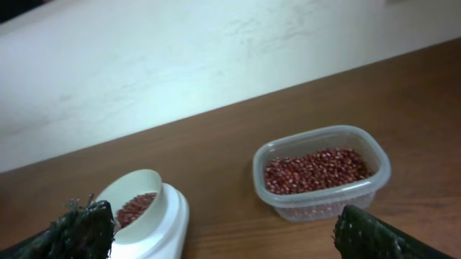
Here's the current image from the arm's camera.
The container @ column 314, row 205 is the destination. Which way should the bowl @ column 141, row 182 be pushed: left or right? -> right
Does the container @ column 314, row 205 measure wider than 26 cm? Return a boolean. -> false
Looking at the bowl @ column 141, row 182, would the container @ column 314, row 205 have to come closer to the camera or go farther from it to end up there? -> farther
Toward which side of the frame must the scale @ column 160, row 247 be moved to get to the container @ column 314, row 205? Say left or right. -> right
